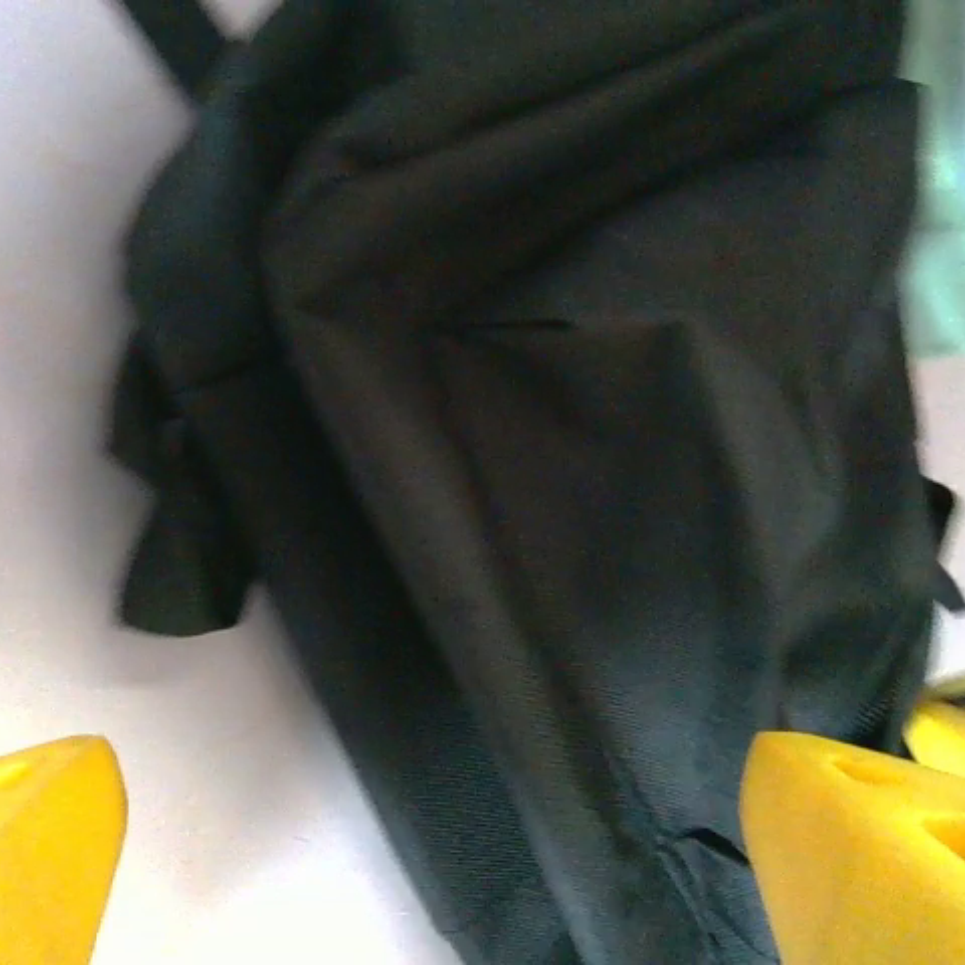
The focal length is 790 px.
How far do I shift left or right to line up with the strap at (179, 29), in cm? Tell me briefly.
From here, 5.9 cm to the left.
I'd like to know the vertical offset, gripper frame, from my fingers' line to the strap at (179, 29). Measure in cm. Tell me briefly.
Approximately 8.8 cm up.
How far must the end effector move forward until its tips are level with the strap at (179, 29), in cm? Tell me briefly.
Looks like 14.3 cm.
